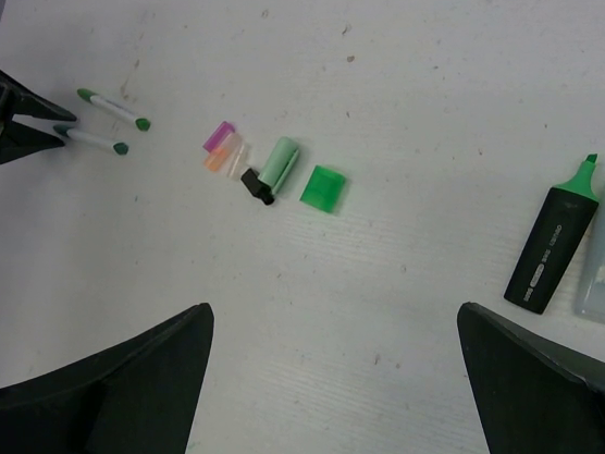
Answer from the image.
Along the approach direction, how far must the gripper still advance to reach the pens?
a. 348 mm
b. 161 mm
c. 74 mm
c
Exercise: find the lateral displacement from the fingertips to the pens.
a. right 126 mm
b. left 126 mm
a
